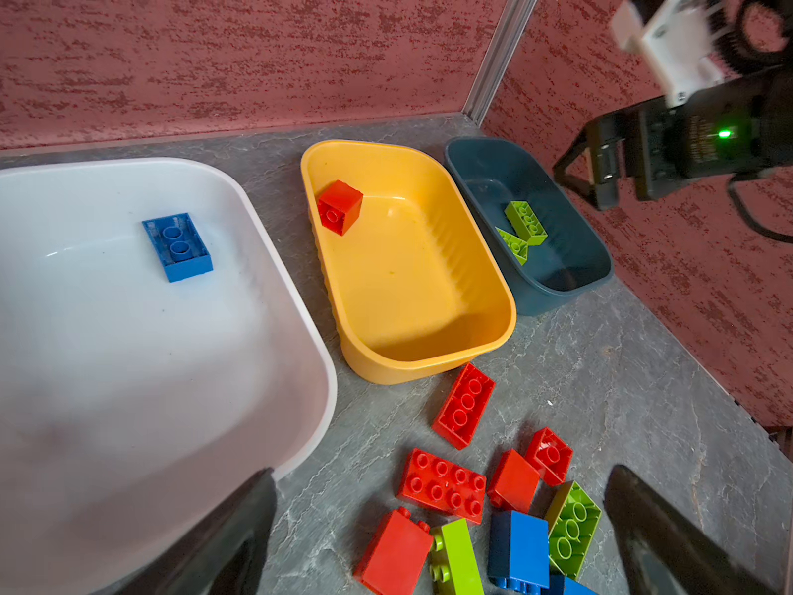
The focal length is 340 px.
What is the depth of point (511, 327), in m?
0.299
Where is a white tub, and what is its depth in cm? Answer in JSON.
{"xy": [145, 387], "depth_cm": 23.1}
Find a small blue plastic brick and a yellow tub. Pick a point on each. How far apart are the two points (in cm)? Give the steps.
Small blue plastic brick: at (172, 232), depth ≈ 27.7 cm
Yellow tub: at (420, 294), depth ≈ 36.2 cm
Gap across the image ≈ 20.5 cm
Depth gap = 36.2 − 27.7 = 8.5 cm
Distance = √(gap across the image² + depth gap²) = √(20.5² + 8.5²) = 22.2 cm
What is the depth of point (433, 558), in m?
0.233
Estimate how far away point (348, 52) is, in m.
0.435
